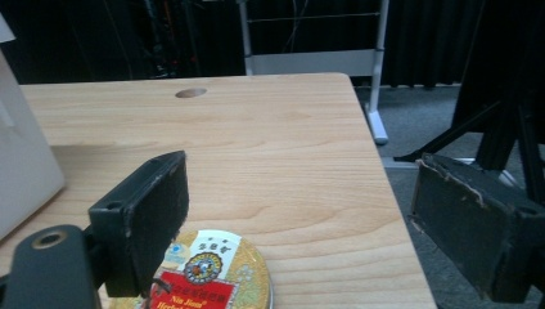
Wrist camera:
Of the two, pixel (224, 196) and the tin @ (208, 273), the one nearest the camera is the tin @ (208, 273).
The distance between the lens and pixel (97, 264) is 6.1 cm.
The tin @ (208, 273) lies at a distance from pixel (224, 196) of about 8.9 cm.
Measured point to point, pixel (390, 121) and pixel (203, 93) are 151.5 cm apart.
